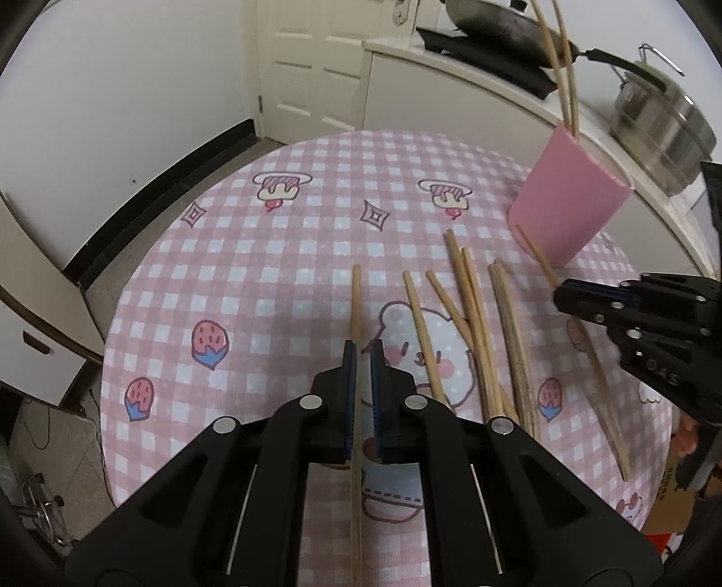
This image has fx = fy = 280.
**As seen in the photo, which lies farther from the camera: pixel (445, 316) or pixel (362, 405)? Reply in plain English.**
It's pixel (445, 316).

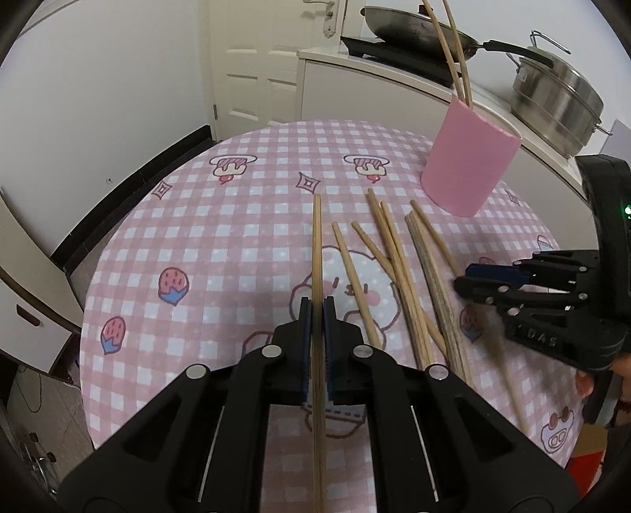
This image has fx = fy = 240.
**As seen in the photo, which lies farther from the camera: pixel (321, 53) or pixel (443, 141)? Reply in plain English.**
It's pixel (321, 53).

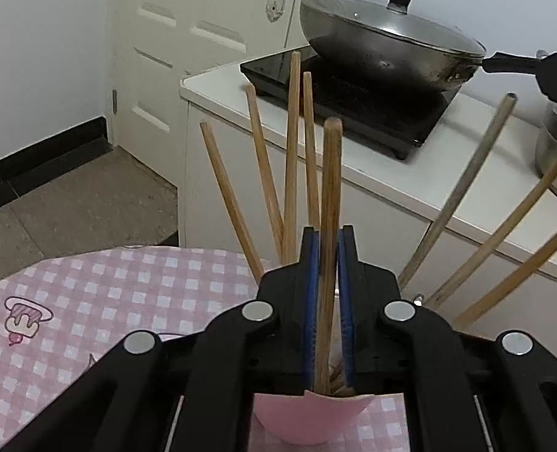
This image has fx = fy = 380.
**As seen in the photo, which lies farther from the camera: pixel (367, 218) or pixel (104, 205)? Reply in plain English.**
It's pixel (104, 205).

